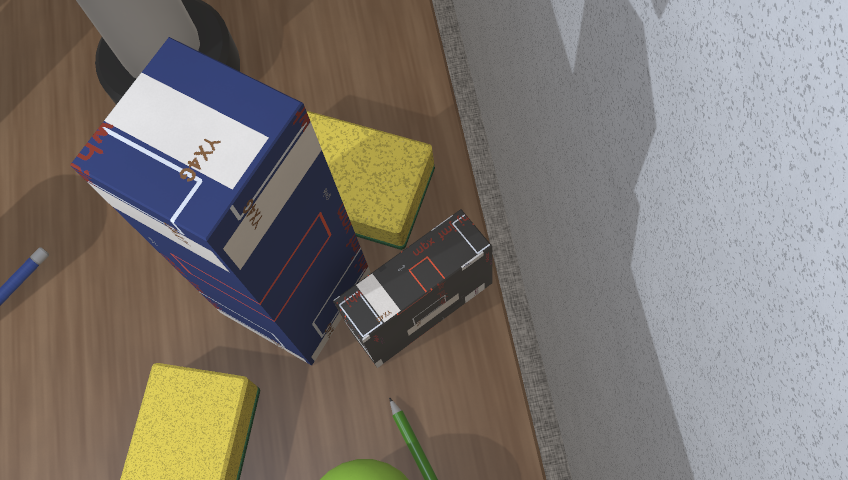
Query: How far apart, point to point, are the point at (435, 155) and the box near (417, 288)? Tell me briefly.
Result: Straight-line distance, the point at (435, 155) to the box near (417, 288): 13.7 centimeters.
Query: Depth estimate for the box near (417, 288), please. Tell me briefly.
Result: In camera coordinates, the box near (417, 288) has a depth of 49.2 centimeters.
Query: What depth does the camera see the point at (534, 329) at? Tell me briefly.
Result: The z-distance from the camera to the point at (534, 329) is 139.5 centimeters.
